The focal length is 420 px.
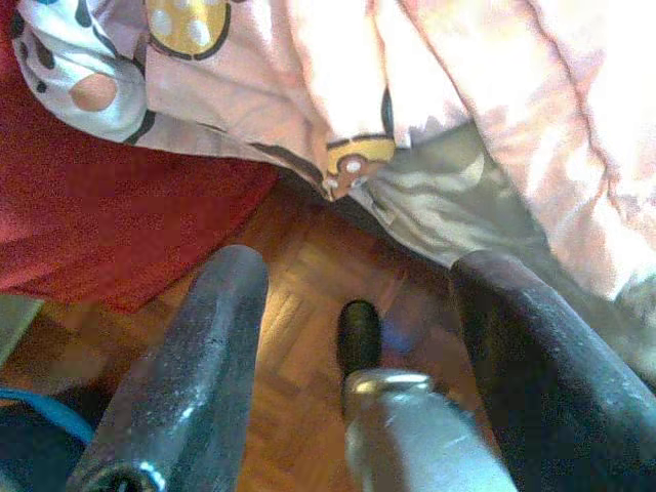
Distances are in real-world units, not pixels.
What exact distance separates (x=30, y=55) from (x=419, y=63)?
24.1 centimetres

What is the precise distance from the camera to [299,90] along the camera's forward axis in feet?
0.750

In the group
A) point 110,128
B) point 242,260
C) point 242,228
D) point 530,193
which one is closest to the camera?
point 242,260

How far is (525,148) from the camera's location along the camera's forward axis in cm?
23.0

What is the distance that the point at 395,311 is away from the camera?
0.672 m

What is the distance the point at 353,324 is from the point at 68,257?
401 millimetres

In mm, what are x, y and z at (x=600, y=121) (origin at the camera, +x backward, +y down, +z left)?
(-218, -68, -147)

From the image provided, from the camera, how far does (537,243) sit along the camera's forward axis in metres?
0.268

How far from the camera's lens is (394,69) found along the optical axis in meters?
0.207

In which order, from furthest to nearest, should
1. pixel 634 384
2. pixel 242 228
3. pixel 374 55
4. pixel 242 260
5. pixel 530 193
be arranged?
pixel 242 228
pixel 530 193
pixel 374 55
pixel 242 260
pixel 634 384

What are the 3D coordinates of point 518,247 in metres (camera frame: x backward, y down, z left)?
(-0.283, 0.001, -0.132)

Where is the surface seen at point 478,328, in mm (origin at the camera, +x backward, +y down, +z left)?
(-90, 18, -33)

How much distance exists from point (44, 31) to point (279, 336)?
53.4 cm

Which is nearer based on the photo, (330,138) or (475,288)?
(475,288)

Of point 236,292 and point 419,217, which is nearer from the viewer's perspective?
point 236,292

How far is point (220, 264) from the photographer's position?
0.286 ft

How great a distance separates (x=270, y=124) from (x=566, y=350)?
0.752 ft

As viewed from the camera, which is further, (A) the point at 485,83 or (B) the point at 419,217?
(B) the point at 419,217

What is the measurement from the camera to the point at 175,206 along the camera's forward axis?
49.1cm

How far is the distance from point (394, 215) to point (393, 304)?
36.4 centimetres

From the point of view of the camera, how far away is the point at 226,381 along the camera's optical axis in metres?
0.064

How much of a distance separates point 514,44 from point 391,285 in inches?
19.90

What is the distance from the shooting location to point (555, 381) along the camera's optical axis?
62mm
